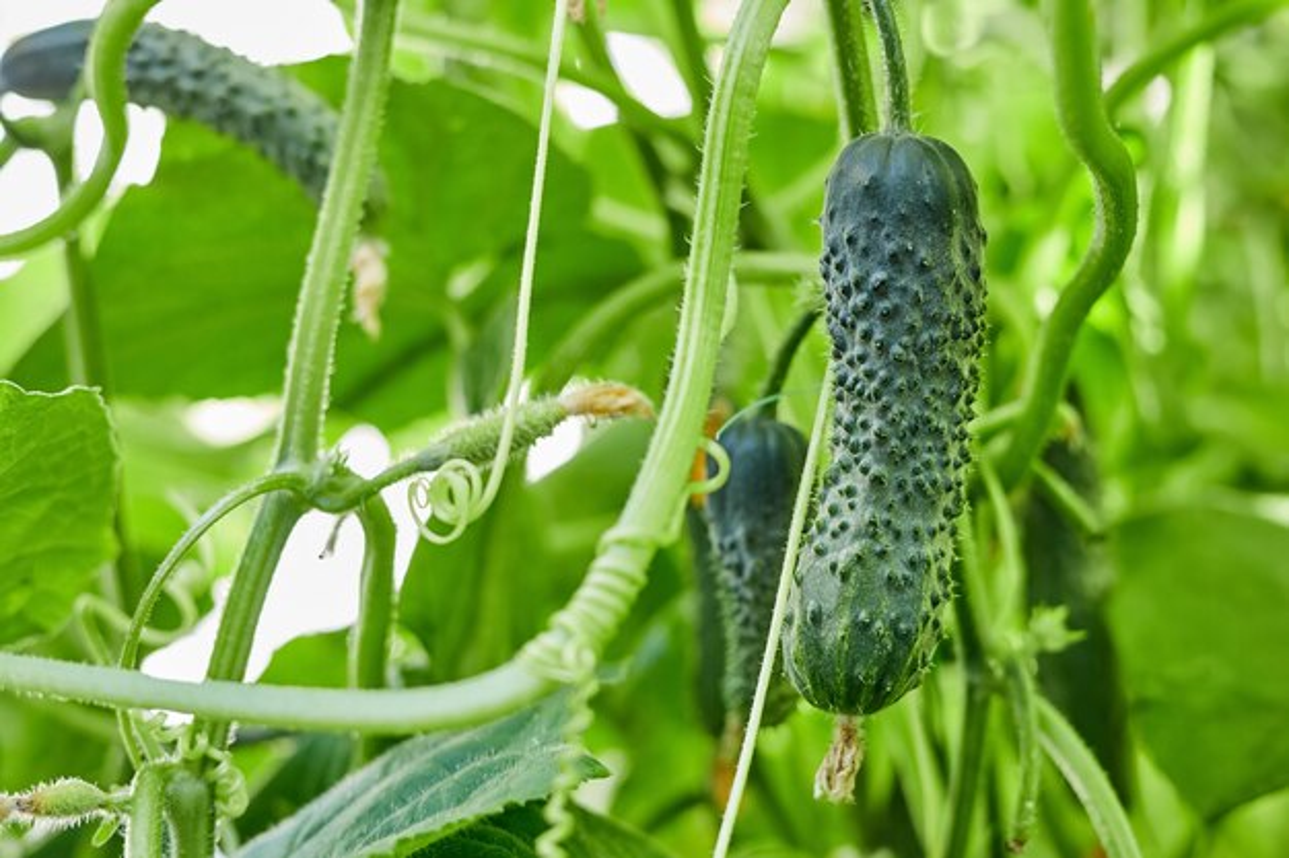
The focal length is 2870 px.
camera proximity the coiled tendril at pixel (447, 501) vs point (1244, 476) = coiled tendril at pixel (447, 501)
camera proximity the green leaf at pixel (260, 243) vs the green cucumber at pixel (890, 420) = green cucumber
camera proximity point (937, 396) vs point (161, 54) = point (937, 396)
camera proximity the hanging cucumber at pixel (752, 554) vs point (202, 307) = hanging cucumber at pixel (752, 554)
